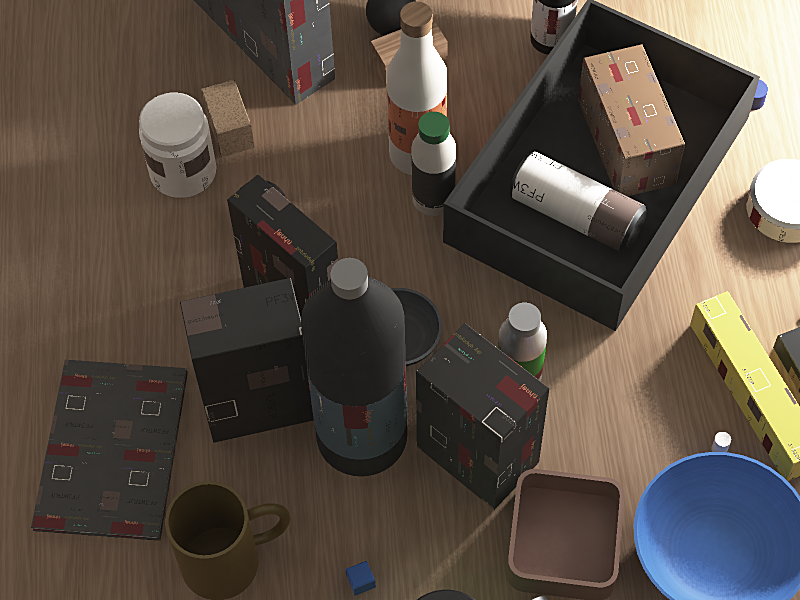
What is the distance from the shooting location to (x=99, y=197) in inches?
70.84

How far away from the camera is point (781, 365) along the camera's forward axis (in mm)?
1693

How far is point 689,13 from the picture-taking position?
1.906m

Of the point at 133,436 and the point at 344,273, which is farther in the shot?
the point at 133,436

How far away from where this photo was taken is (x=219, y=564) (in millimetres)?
1507

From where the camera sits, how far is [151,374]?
1.687m

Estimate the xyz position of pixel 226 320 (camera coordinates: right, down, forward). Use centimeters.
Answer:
(-15.4, 1.8, 152.5)

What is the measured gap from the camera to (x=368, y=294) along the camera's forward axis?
141.1 cm

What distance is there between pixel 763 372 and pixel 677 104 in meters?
0.347

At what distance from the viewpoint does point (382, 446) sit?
1594 mm

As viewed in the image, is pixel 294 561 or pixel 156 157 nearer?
pixel 294 561

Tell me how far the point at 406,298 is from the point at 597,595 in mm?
354

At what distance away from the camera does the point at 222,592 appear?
61.71 inches

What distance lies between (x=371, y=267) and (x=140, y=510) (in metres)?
0.343

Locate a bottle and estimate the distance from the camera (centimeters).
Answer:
(433, 164), 170.0 centimeters

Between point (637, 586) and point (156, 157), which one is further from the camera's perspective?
point (156, 157)

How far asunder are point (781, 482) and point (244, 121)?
2.150 ft

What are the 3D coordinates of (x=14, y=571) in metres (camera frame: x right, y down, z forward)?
(-0.358, 0.252, 1.600)
